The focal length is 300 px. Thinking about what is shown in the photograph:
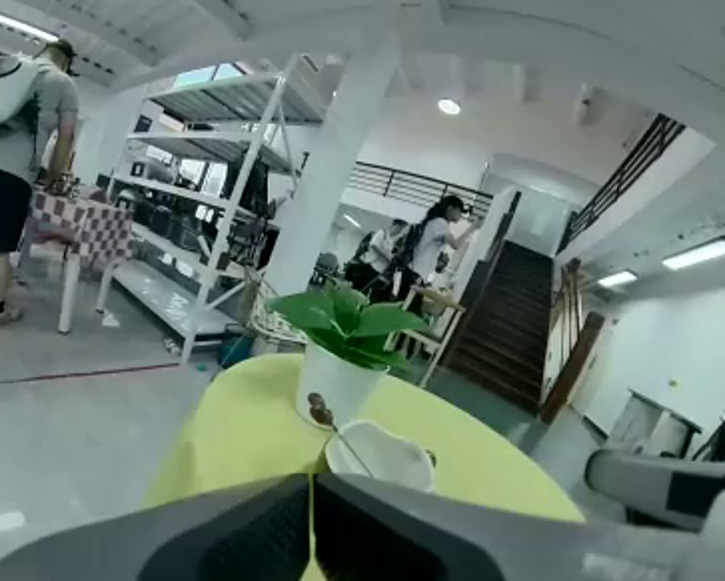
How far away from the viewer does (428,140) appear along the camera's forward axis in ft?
21.13

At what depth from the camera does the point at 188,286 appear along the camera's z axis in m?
2.43

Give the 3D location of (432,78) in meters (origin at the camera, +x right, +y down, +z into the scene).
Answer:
(1.585, -4.383, 5.752)

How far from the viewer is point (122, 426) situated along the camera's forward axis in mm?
888

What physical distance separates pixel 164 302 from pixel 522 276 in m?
5.07

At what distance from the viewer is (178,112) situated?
241.4cm

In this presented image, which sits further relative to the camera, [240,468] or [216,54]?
[216,54]

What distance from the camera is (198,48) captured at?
261.8 centimetres

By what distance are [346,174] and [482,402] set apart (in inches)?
89.74

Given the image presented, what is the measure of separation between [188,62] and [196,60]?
16.3cm

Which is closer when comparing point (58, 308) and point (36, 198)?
point (36, 198)

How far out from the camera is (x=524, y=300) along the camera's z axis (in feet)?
14.43

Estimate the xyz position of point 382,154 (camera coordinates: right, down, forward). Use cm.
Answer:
(52.7, -314.2, 684.1)

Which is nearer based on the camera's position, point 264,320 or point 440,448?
point 440,448

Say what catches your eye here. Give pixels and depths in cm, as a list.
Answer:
- cup (382, 452): 23.8 cm

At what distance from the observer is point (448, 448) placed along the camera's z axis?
436 mm

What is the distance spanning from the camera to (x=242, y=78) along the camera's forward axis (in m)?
1.64

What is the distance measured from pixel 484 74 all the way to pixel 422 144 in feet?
6.32
